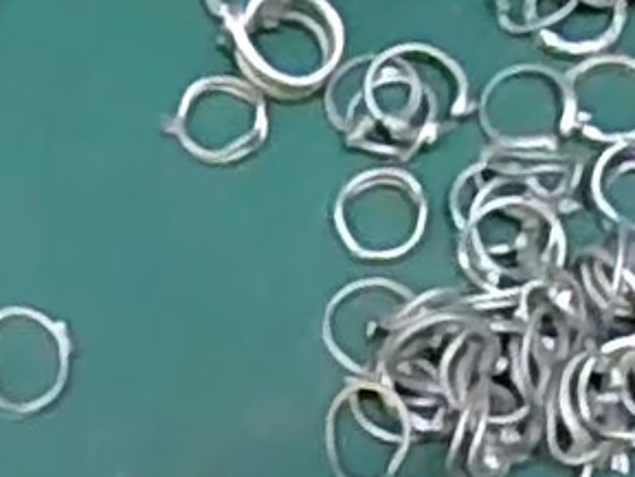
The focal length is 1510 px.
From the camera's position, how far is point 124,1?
34.0cm

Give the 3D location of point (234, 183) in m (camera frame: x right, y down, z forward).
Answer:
(-0.018, -0.012, 0.323)

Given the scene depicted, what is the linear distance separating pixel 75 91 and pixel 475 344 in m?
0.10

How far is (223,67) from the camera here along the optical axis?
334mm

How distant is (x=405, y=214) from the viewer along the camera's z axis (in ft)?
1.05

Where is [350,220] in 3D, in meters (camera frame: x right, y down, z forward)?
(0.007, -0.004, 0.319)

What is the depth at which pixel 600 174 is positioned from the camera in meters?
0.32

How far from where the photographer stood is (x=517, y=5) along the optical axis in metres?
0.34

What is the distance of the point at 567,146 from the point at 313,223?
5.7cm

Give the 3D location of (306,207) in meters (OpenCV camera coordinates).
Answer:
(-0.002, -0.006, 0.321)

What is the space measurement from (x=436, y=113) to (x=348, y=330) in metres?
0.05

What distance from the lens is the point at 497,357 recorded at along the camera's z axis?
29.7 centimetres

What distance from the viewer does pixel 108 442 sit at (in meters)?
0.31

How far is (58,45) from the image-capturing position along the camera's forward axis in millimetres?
336

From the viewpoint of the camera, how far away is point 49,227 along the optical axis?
1.048 ft
